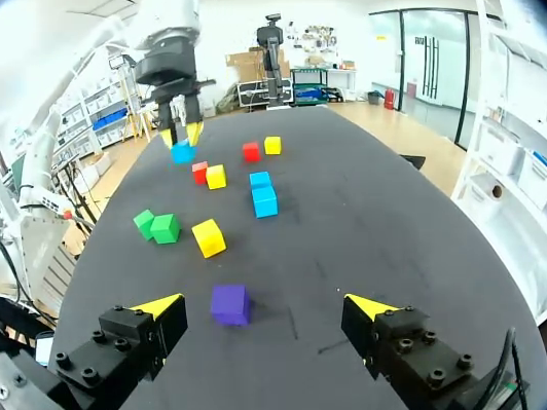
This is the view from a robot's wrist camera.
If a cloth is pulled across the picture starting from the right edge, which gets covered first: the green cube seen at (x=166, y=228) or the blue cube seen at (x=266, y=208)?
a) the blue cube b) the green cube
=> a
Suppose a sound pulse were emitted from the camera. Which would it hit sooner, the purple cube seen at (x=229, y=305) or the blue cube seen at (x=266, y=208)?
a) the purple cube b) the blue cube
=> a
Facing the same way as the lens, would the green cube seen at (x=166, y=228) be off to your right or left?
a) left b) right
=> a
Viewing this photo on a small screen that starts at the top and scrolls down, which of the purple cube seen at (x=229, y=305) or the blue cube seen at (x=266, y=208) comes into view last?
a) the purple cube b) the blue cube
=> a
If a banner gradually covered the image from the top down, which of the purple cube seen at (x=229, y=305) or the blue cube seen at (x=266, y=208) would be hidden first?
a) the blue cube b) the purple cube
=> a
